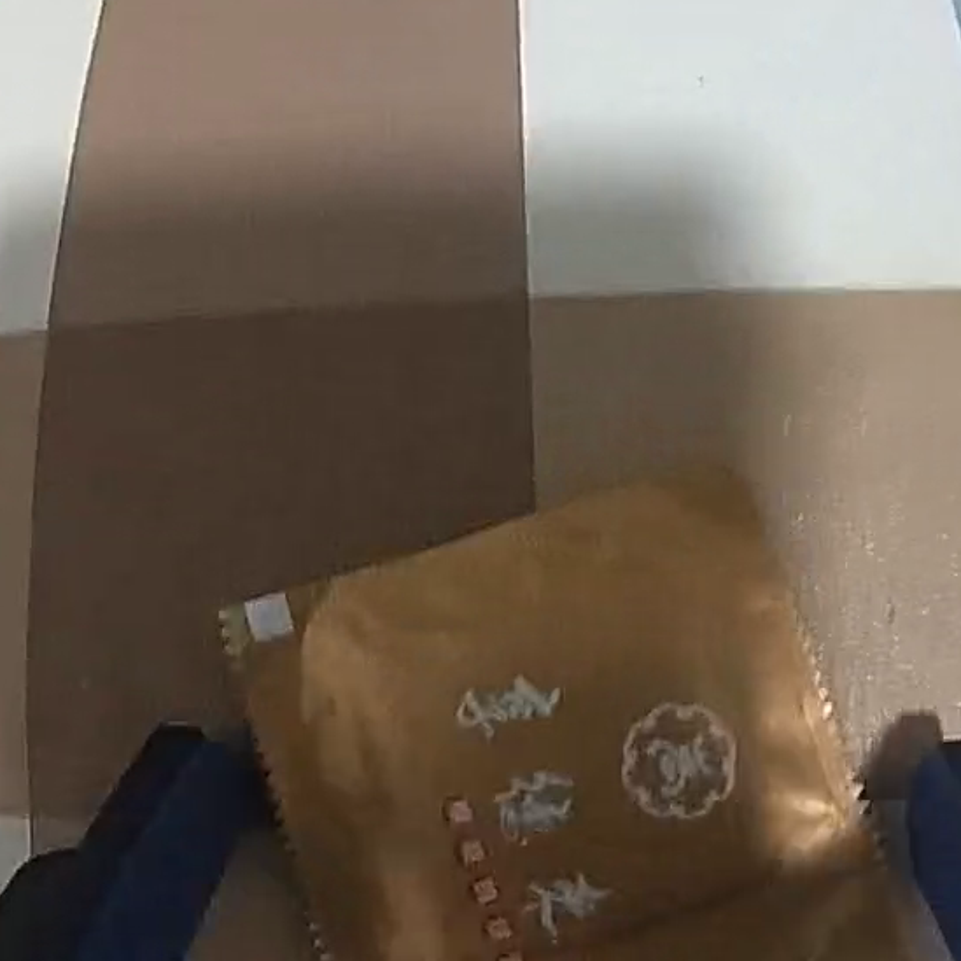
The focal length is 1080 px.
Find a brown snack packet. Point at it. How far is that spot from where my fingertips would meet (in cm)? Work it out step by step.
Where the fingertips would meet: pixel (559, 761), depth ~ 13.1 cm
Brown snack packet: pixel (580, 832), depth ~ 11.2 cm
Forward = object depth - fingertip depth = 11.2 - 13.1 = -1.9 cm
Right of the fingertips ~ 0.2 cm
Down from the fingertips ~ 0.3 cm
Straight-line distance = sqrt(forward**2 + right**2 + down**2) = sqrt((-1.9)**2 + 0.2**2 + 0.3**2) = 1.9 cm
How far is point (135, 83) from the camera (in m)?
0.140
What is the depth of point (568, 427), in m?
0.129
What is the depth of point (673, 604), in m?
0.118
